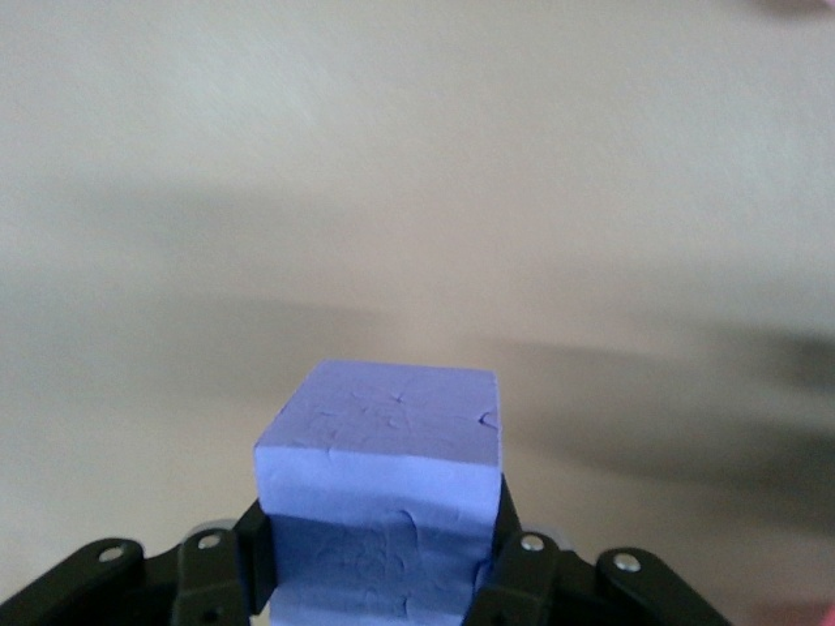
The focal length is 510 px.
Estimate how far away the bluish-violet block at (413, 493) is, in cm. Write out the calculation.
True size: about 5.8 cm
Endpoints: (258, 493), (499, 493)
Apparent size = 499 - 258 = 241 px
Distance from the camera = focal length * true size / apparent size = 510 * 5.8 / 241 = 12.3 cm
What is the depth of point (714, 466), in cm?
29.6
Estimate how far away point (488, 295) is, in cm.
28.8
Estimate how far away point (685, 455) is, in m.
0.297
